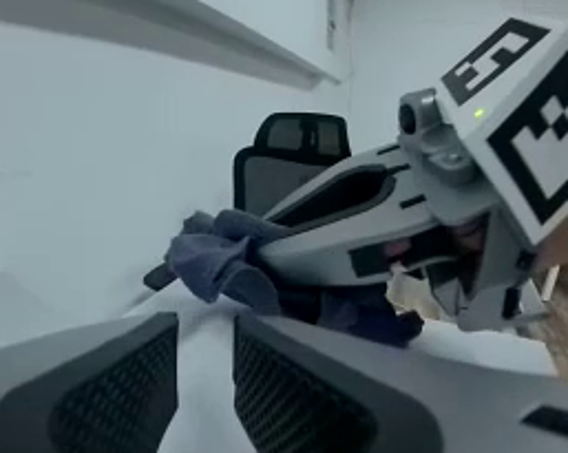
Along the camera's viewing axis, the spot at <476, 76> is 141 millimetres out.
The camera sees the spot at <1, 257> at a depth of 590 millimetres.
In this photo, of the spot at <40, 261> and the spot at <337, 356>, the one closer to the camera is the spot at <337, 356>.
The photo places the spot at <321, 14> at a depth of 2095 millimetres.
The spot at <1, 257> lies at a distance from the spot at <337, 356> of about 811 millimetres.
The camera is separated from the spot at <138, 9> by 795 millimetres.
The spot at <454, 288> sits 186 millimetres from the camera.
